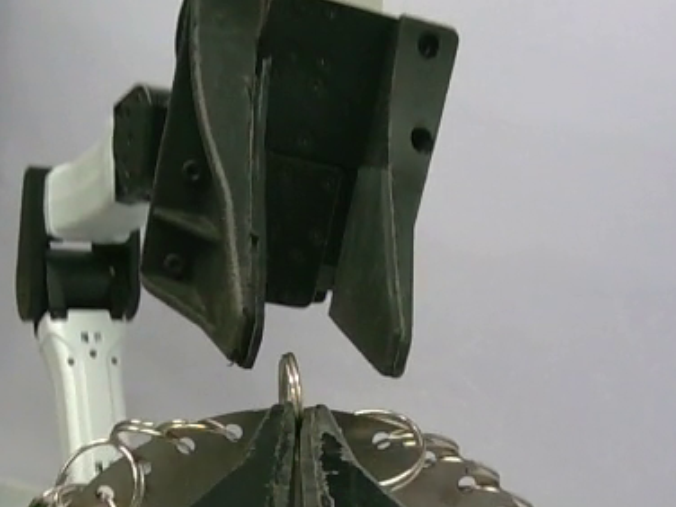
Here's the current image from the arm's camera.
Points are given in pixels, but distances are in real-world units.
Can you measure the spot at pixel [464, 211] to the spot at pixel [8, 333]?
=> 515 millimetres.
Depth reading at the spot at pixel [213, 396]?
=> 785 millimetres.
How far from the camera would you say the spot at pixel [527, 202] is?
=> 766 millimetres.
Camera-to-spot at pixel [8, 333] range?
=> 755 millimetres.
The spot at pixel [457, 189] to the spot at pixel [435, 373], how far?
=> 205 millimetres.
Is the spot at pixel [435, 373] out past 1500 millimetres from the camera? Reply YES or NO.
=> NO.
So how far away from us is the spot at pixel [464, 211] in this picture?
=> 763 millimetres.
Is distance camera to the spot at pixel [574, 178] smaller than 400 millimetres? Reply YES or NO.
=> NO.
